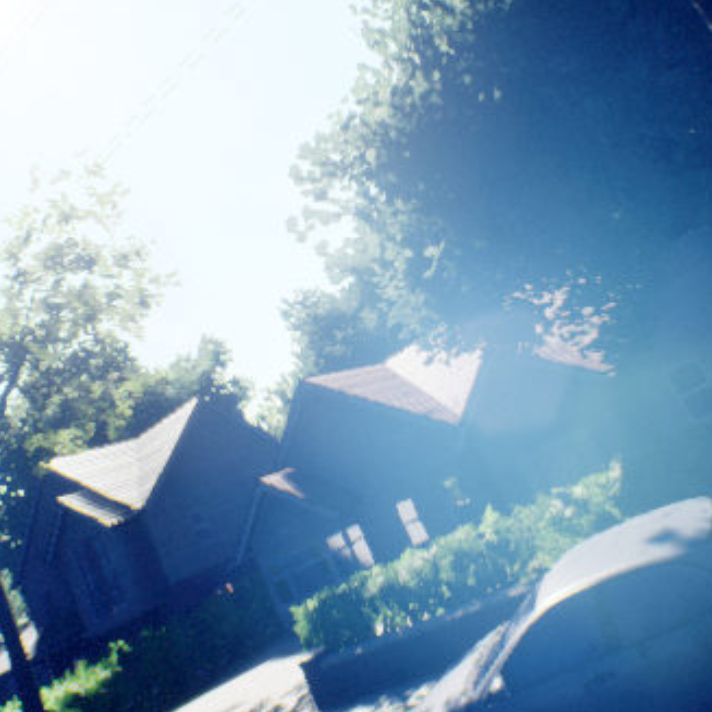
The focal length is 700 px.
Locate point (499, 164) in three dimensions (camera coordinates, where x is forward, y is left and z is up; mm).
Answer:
(9121, -1961, 2623)

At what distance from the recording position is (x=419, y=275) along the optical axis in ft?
43.9

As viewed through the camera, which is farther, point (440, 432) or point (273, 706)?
point (440, 432)

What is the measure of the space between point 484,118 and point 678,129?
2.50 m

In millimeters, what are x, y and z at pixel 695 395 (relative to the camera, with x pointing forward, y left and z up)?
(27492, -13665, -1455)

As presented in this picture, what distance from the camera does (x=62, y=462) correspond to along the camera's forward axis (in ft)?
114

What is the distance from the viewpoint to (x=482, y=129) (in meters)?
7.98

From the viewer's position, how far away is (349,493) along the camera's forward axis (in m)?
24.7

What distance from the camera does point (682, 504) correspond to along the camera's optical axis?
656 centimetres

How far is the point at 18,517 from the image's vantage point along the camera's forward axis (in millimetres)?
63666

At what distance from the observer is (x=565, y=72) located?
9.84 meters

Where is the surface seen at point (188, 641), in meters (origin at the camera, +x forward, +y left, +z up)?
(26.56, 5.93, -10.06)

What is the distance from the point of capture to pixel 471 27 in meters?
10.4

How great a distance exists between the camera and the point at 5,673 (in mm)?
38288

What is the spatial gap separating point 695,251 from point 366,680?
13291 mm

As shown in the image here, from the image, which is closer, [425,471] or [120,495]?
[425,471]

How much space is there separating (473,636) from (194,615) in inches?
724

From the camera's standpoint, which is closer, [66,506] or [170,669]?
[170,669]

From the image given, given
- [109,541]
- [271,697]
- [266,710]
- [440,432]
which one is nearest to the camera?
[266,710]

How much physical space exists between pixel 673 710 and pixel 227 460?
105 ft

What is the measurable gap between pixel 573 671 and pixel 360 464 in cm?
1892

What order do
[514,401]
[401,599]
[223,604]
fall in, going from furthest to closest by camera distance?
[223,604] → [514,401] → [401,599]

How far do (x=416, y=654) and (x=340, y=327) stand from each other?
60.3m
